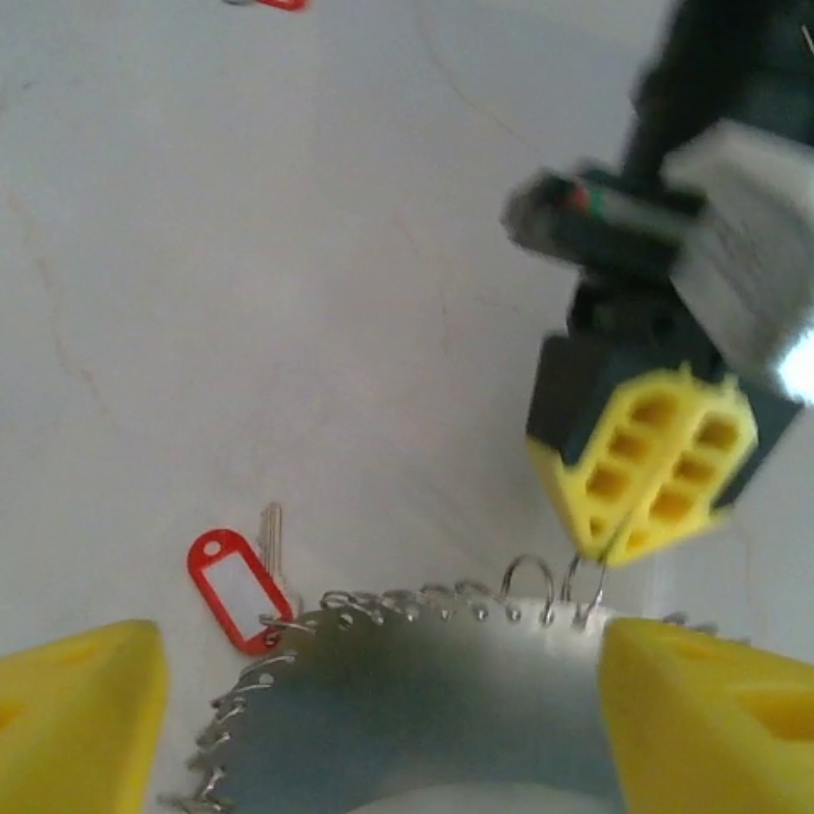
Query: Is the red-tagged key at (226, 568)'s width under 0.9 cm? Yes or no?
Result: no
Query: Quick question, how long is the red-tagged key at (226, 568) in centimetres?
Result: 4.5 cm
